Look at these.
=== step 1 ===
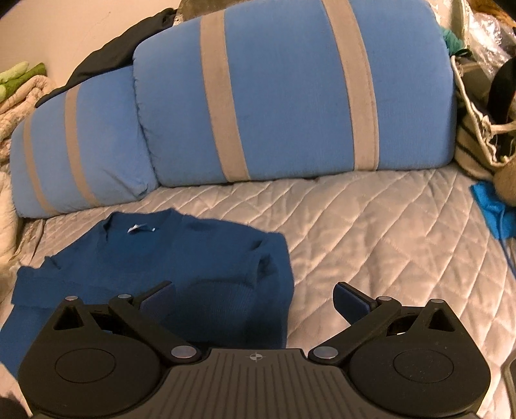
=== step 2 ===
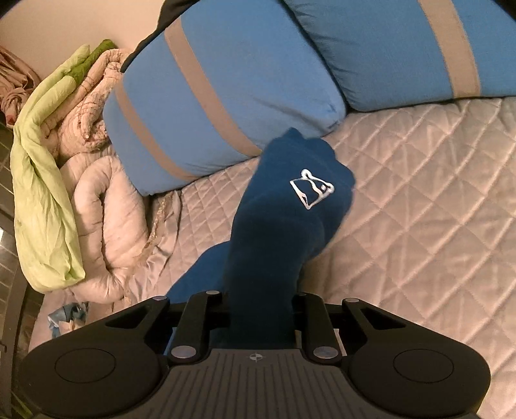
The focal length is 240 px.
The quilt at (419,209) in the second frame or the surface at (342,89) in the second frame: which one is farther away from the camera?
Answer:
the surface at (342,89) in the second frame
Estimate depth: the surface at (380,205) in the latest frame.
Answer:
approx. 23.8 cm
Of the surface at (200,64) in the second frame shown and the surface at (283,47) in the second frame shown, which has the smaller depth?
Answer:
the surface at (283,47) in the second frame shown
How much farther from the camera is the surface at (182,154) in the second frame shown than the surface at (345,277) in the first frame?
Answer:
22.6 cm
